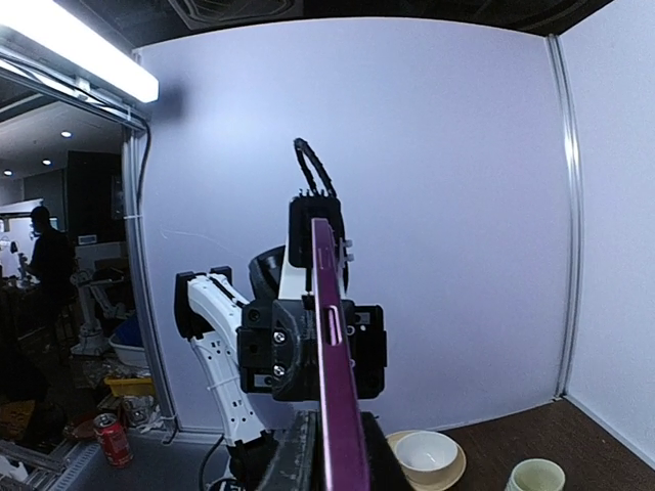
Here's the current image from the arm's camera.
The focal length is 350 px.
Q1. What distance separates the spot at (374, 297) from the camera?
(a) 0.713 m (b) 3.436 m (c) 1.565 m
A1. (a)

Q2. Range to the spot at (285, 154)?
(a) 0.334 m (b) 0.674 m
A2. (b)

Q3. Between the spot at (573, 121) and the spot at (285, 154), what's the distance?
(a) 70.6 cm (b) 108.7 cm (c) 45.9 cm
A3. (a)

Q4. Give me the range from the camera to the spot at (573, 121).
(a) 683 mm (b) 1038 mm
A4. (a)

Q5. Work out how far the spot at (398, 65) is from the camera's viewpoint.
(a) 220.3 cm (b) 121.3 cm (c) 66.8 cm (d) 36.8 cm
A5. (c)

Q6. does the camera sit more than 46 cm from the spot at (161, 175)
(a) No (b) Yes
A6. (b)

